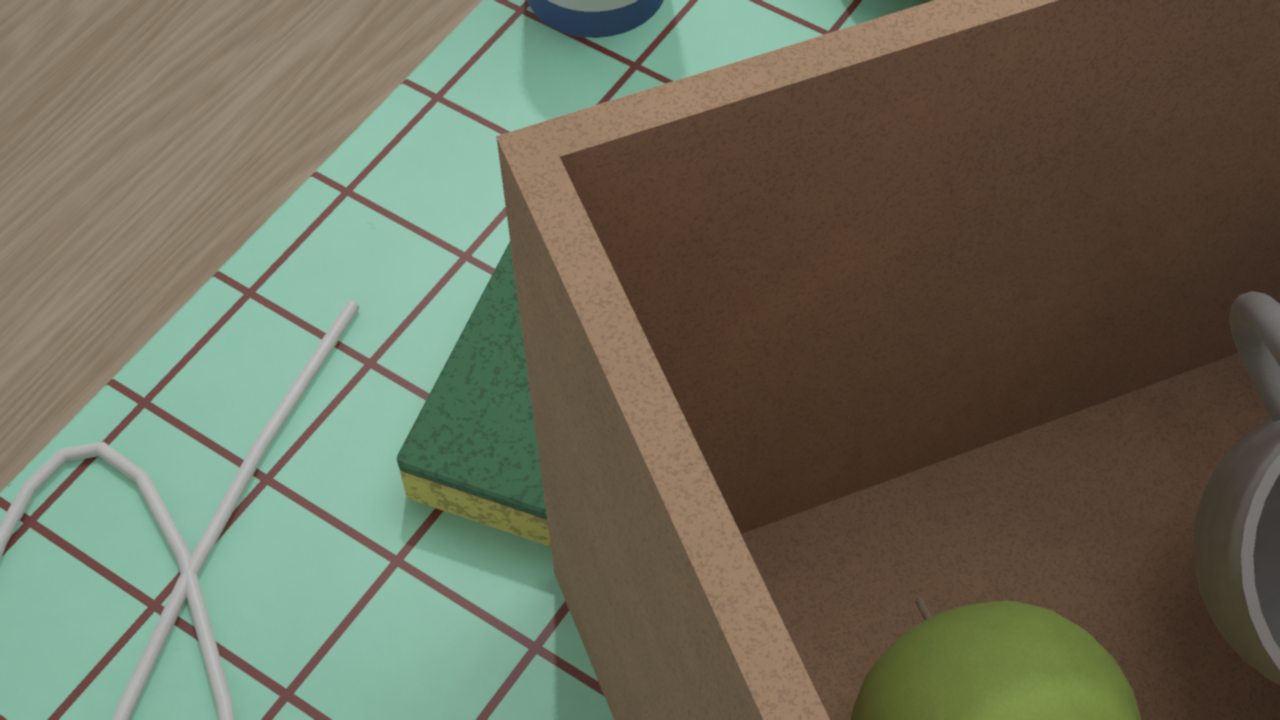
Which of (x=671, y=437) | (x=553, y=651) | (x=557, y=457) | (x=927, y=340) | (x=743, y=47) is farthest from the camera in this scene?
(x=743, y=47)

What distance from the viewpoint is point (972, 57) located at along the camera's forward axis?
0.42m

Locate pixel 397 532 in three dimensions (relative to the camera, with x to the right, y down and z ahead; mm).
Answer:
(-81, 58, 588)

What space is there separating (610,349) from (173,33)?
4.552 feet

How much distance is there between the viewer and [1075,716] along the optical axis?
0.46 meters

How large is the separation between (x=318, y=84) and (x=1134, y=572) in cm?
117.6

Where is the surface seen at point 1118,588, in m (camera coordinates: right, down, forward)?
(0.155, 0.074, 0.568)

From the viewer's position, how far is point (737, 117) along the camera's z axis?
404 mm

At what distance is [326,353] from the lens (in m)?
0.62

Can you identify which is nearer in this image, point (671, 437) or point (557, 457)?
point (671, 437)

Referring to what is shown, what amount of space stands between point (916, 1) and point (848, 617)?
0.918 feet

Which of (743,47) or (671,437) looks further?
(743,47)

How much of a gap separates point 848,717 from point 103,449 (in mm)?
268

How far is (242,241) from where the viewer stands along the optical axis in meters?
1.51

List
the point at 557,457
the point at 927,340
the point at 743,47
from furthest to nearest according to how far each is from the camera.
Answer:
the point at 743,47, the point at 927,340, the point at 557,457

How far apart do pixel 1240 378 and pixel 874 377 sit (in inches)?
6.33

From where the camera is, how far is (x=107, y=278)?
1490mm

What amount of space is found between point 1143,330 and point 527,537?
0.21m

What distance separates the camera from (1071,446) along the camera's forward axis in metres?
0.60

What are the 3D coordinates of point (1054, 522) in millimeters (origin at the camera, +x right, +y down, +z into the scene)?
(138, 54, 582)

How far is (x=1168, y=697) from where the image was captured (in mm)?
548

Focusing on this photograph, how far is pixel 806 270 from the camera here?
46.7cm
